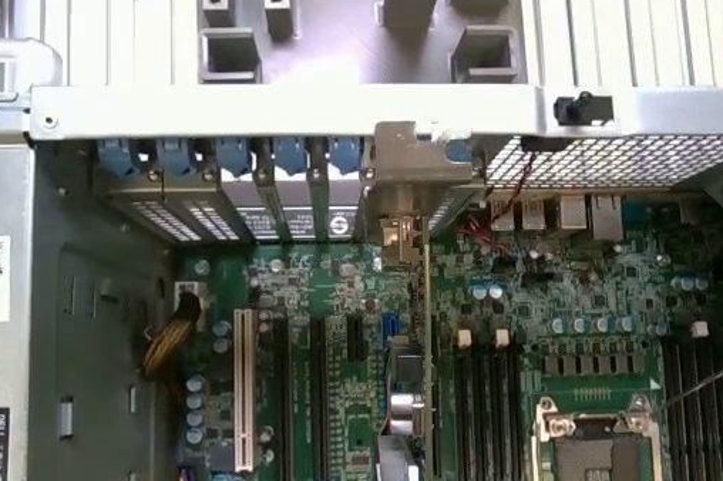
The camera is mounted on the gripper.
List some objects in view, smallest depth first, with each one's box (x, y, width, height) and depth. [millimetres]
- blue plastic part: [98, 138, 46, 40], 199 mm
- blue plastic part: [157, 138, 39, 40], 200 mm
- blue plastic part: [215, 138, 35, 37], 201 mm
- blue plastic part: [273, 137, 34, 38], 203 mm
- blue plastic part: [327, 138, 36, 36], 204 mm
- blue plastic part: [381, 312, 20, 37], 316 mm
- blue plastic part: [622, 199, 27, 26], 327 mm
- grey metal square tube: [450, 24, 71, 60], 333 mm

